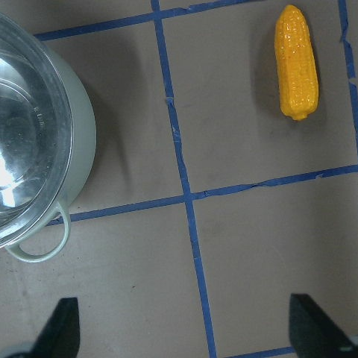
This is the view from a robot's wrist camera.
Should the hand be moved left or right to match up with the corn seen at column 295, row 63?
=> right
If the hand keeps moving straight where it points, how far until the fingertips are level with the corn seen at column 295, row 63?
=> 10.3 inches
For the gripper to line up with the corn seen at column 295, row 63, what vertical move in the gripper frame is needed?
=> up by 6.7 inches
